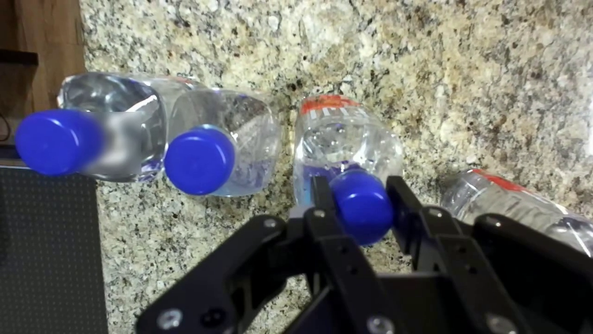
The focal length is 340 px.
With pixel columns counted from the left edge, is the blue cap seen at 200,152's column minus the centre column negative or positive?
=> Negative
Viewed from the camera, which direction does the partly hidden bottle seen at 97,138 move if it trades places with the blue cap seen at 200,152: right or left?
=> Right
